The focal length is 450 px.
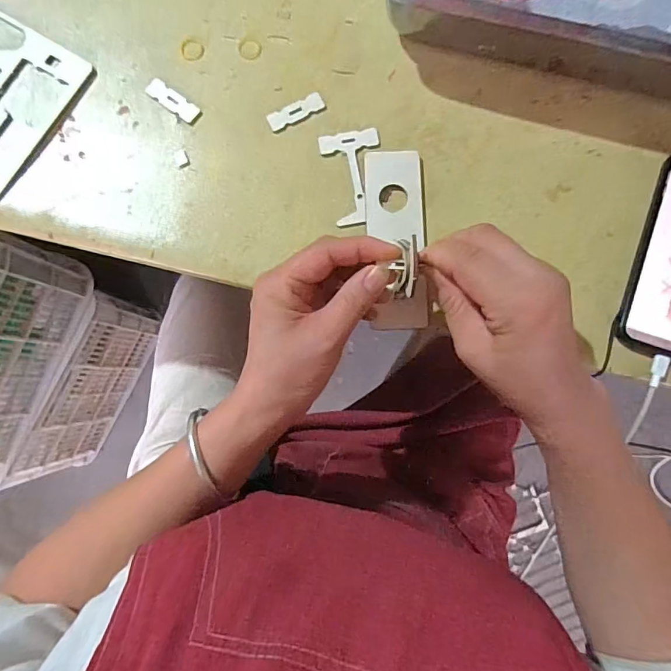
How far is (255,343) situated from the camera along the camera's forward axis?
0.968 feet

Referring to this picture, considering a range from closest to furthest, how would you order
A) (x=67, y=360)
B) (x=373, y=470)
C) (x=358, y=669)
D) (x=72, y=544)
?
(x=358, y=669) → (x=72, y=544) → (x=373, y=470) → (x=67, y=360)

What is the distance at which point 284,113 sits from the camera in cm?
38.3

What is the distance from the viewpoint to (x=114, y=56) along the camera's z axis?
0.393 m

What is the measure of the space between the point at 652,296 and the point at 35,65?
0.545m

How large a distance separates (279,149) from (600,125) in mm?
271

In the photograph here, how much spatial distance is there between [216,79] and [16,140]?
6.92 inches

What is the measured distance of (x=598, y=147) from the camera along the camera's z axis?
37.9 centimetres

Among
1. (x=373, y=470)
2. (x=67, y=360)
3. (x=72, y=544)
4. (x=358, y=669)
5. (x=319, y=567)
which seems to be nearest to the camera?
(x=358, y=669)

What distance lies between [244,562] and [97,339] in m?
0.788

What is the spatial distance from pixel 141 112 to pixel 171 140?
39 mm

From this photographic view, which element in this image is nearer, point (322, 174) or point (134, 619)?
point (134, 619)

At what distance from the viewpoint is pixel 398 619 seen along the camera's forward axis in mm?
217

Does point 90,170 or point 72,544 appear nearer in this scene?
point 72,544

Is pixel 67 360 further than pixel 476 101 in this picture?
Yes

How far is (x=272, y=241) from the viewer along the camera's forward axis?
14.59 inches

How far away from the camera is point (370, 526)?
0.277m

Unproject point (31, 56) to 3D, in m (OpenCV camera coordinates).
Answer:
(-0.262, -0.241, 0.393)

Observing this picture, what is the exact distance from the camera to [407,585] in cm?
23.7

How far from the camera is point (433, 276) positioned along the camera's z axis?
0.297m

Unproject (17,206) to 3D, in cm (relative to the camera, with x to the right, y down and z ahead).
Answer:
(-26.2, -10.7, 37.4)

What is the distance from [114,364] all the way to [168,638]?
2.902ft

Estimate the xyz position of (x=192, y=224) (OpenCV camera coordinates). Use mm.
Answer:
(-118, -91, 375)
